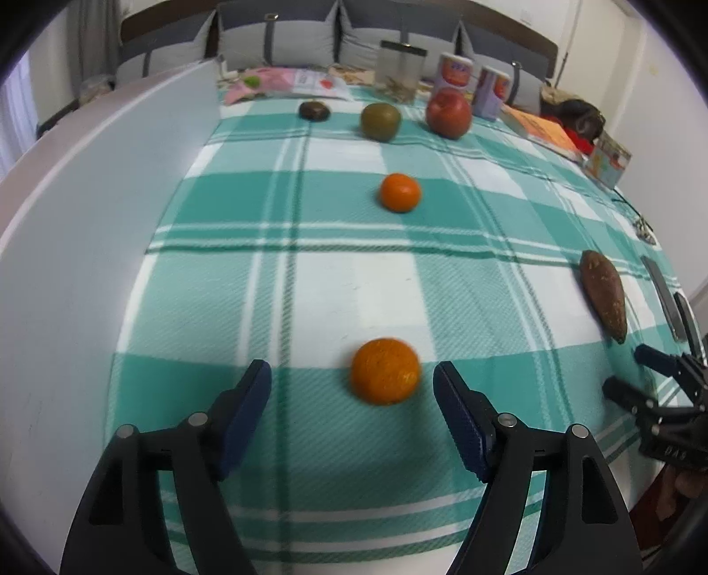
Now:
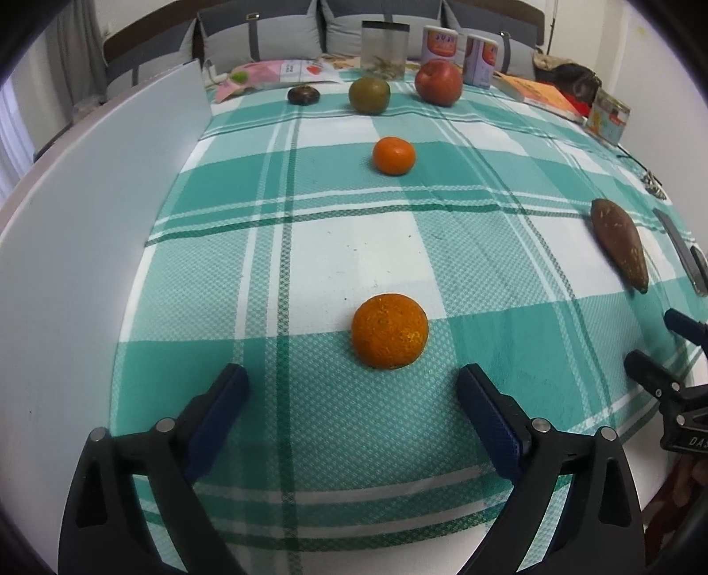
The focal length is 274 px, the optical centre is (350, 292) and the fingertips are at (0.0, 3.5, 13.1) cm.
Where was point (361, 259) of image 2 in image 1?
[361, 299]
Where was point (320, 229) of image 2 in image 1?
[323, 262]
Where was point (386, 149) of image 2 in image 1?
[394, 187]
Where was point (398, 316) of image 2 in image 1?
[395, 358]
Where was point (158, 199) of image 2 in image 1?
[160, 205]
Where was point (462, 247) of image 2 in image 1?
[456, 294]
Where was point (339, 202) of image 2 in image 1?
[343, 236]
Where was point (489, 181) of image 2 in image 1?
[487, 226]
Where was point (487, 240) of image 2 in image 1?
[480, 288]
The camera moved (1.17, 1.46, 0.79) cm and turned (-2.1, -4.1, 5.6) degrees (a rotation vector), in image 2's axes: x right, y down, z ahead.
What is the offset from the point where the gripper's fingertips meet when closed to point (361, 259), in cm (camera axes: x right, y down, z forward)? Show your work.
In image 1: (361, 299)
Lens distortion: small
Corrected for the turn = (361, 299) rotated by (2.1, 4.1, -5.6) degrees = (381, 287)
Disparity in y = 287 - 259 = 28 px
Pixels from centre = 287 - 292 = -5 px
Depth = (focal length · move down - pixels from centre · move ahead) / disparity = (274 · 1.46 - (-5) · 0.79) / 28 = (400.04 - (-3.95)) / 28 = 403.99 / 28 = 14.4 cm
Right of the camera = (x - centre x) · depth / focal length = (361 - 350) · 14.4 / 274 = 0.6 cm
Down from the camera = (y - centre y) · depth / focal length = (259 - 292) · 14.4 / 274 = -1.7 cm
Offset = (right, down, depth) - fingertips = (0.6, -1.7, 14.4) - (0.0, 3.5, 13.1) = (0.6, -5.2, 1.3) cm
Between the fingers? no
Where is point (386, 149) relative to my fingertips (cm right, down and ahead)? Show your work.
In image 1: (394, 187)
Lens distortion: too large to triangulate
Estimated depth ≈ 17.6 cm
Right of the camera ≈ 2.6 cm
Down from the camera ≈ -10.2 cm
Offset = (right, down, depth) - fingertips = (2.6, -10.2, 17.6) - (0.0, 3.5, 13.1) = (2.6, -13.7, 4.5) cm
Between the fingers? no
